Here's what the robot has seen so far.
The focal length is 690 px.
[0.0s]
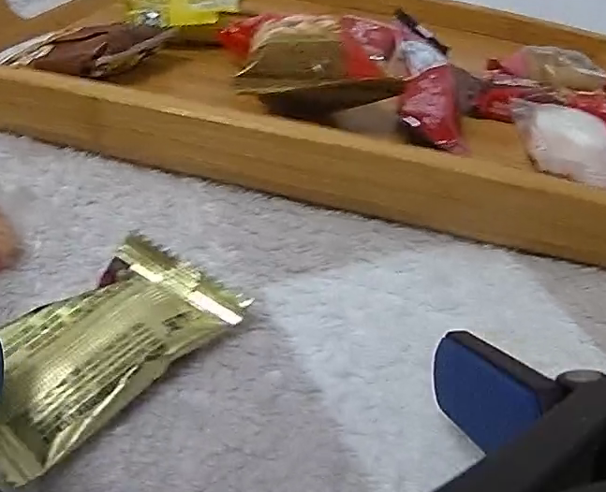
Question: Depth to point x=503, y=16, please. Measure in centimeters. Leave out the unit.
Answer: 41.8

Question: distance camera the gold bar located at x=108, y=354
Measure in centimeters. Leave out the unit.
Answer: 16.4

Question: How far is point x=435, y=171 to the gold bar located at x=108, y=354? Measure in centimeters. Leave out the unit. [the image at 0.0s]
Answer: 11.6

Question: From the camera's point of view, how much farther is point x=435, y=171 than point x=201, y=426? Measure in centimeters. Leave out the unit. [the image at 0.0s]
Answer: 5.7

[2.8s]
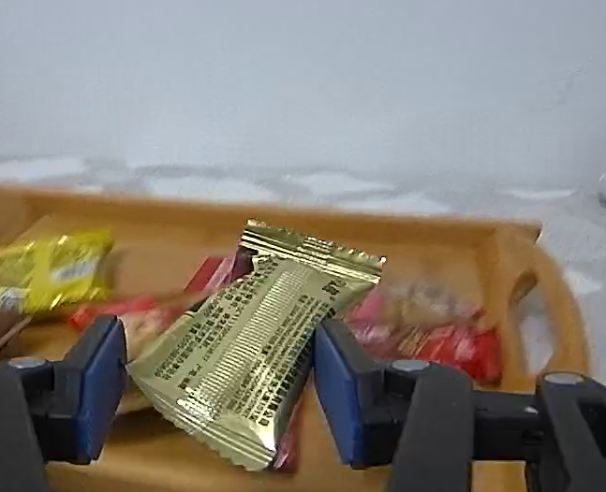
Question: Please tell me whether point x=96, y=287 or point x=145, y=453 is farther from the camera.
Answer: point x=96, y=287

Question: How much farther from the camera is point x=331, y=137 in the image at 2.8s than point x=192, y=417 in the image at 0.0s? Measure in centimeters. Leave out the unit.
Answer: 49.8

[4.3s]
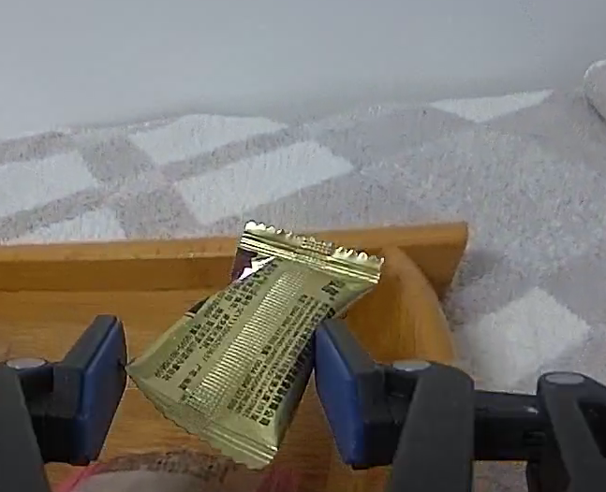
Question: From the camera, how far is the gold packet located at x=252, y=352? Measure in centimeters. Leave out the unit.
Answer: 14.3

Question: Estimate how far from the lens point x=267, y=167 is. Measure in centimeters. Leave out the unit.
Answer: 36.9

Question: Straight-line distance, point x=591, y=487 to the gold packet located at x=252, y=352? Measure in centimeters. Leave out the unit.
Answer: 8.7

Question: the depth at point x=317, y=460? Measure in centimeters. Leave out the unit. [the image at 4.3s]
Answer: 18.7

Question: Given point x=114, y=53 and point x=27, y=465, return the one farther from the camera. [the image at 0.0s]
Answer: point x=114, y=53

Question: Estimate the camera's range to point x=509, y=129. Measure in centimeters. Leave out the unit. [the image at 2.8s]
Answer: 63.2

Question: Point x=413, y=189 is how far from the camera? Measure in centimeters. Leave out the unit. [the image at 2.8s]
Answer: 61.6

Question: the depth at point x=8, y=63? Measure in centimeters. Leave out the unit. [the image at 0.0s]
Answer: 28.5

